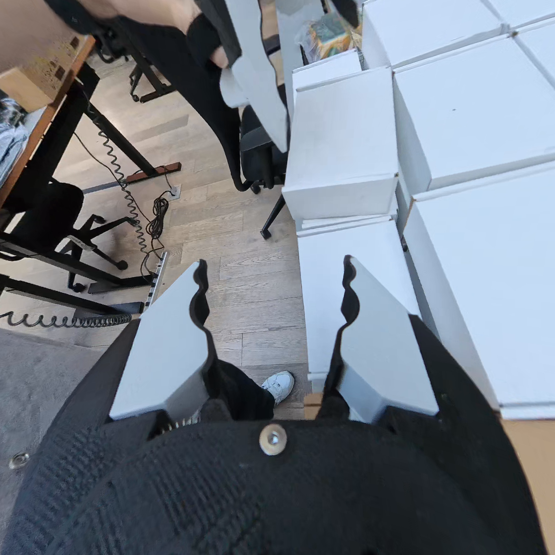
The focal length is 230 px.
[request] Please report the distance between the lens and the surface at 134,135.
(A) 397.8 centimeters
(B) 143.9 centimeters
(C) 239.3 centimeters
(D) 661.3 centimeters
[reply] (C)
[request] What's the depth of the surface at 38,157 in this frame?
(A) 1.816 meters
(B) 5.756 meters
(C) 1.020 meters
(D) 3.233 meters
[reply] (C)
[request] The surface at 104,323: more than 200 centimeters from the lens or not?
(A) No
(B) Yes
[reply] (A)
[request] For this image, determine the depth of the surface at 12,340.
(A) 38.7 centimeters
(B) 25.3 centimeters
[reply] (B)
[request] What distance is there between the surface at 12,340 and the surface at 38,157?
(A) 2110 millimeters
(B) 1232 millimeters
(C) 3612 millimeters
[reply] (B)
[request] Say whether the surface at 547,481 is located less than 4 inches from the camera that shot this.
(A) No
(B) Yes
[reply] (A)
